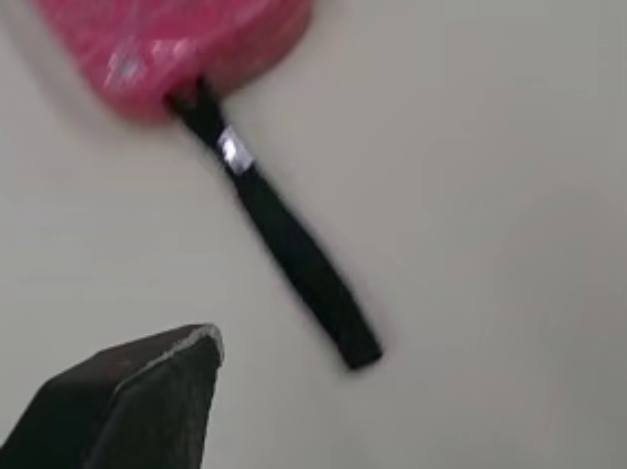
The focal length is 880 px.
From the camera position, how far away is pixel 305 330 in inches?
6.72

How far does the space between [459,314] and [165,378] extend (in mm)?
92

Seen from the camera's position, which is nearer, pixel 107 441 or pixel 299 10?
pixel 107 441

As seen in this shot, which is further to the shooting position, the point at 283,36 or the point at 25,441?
the point at 283,36

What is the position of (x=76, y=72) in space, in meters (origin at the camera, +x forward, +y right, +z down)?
(0.200, -0.050, -0.035)

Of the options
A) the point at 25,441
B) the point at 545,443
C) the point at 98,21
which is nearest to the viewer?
the point at 25,441

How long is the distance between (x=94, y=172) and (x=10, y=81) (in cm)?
3.0

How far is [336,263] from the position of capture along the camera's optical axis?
175 mm

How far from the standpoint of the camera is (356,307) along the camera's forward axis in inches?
6.61

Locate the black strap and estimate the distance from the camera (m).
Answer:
(281,234), 0.175 m

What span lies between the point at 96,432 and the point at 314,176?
0.388 feet

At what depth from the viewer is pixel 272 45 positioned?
188mm

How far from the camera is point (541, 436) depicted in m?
0.154

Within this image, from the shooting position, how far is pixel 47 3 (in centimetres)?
18.4

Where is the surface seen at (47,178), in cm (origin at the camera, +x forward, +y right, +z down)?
(19.1, -5.4, -1.1)

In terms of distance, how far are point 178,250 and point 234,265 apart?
0.012m

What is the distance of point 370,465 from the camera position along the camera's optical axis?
15.6 cm

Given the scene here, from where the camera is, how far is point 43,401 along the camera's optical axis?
0.075 metres
